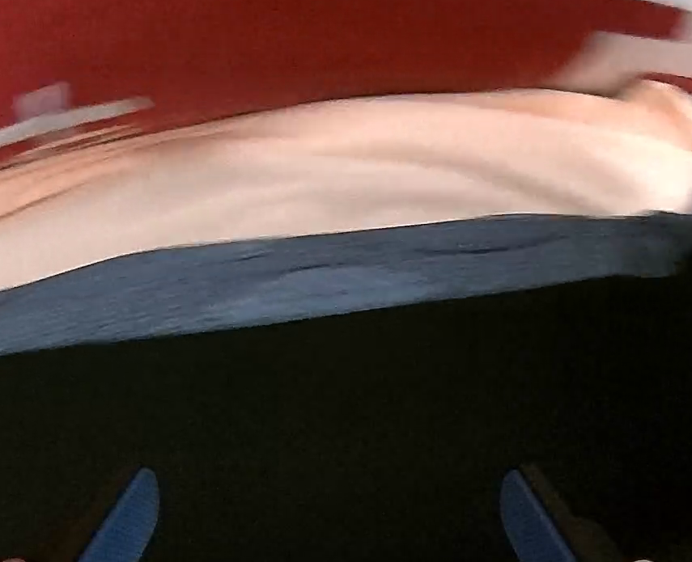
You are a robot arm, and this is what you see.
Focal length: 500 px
From where the picture was taken, point <358, 188> is about twenty-six centimetres away.
Looking through the camera, point <532, 548> is about eight centimetres away.
Of point <160, 327> and point <113, 217>, the shallower in depth is point <160, 327>.
The distance from the camera to point <331, 175> is twenty-six centimetres.
Point <666, 174> is at a depth of twenty-six centimetres.
Measured from the camera, point <481, 66> is twenty-one centimetres away.
